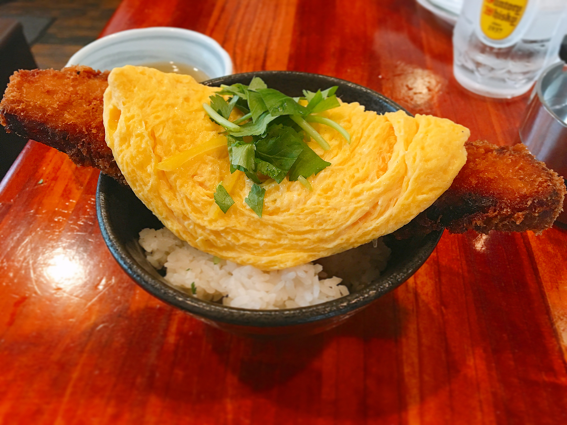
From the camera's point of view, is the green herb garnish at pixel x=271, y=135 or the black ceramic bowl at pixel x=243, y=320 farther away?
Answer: The green herb garnish.
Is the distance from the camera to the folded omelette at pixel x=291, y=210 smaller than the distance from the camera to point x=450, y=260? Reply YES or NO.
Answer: YES.
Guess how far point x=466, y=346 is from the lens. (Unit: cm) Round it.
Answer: 25 centimeters.
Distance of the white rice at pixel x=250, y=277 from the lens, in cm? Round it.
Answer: 24 centimeters.
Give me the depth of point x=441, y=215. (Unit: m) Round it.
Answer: 0.23 meters.
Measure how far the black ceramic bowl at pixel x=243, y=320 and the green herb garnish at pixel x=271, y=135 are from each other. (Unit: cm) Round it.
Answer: 8 centimeters.
